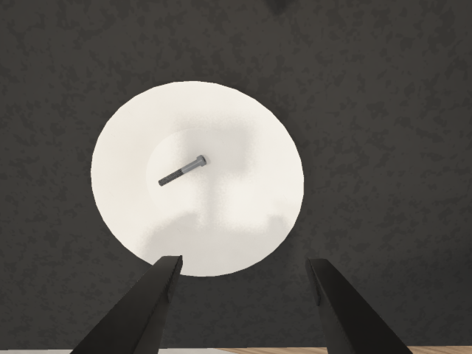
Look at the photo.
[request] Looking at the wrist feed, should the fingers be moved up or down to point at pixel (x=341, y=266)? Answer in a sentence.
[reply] For the jaws to point directly at pixel (x=341, y=266), the camera frame direction is down.
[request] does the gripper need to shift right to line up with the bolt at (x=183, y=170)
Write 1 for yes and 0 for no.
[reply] 0
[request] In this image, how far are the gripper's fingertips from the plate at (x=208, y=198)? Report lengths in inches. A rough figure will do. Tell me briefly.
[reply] Distance from the fingertips to the plate at (x=208, y=198): 4in.
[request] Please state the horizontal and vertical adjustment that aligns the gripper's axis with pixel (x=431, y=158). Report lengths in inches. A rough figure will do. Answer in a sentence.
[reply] The alignment correction needed for pixel (x=431, y=158) in the gripper's own frame is 5in right and 0in up.
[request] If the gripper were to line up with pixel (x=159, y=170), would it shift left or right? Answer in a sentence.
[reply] For alignment with pixel (x=159, y=170), the direction of travel is left.
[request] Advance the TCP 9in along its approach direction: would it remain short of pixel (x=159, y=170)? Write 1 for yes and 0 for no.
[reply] 0
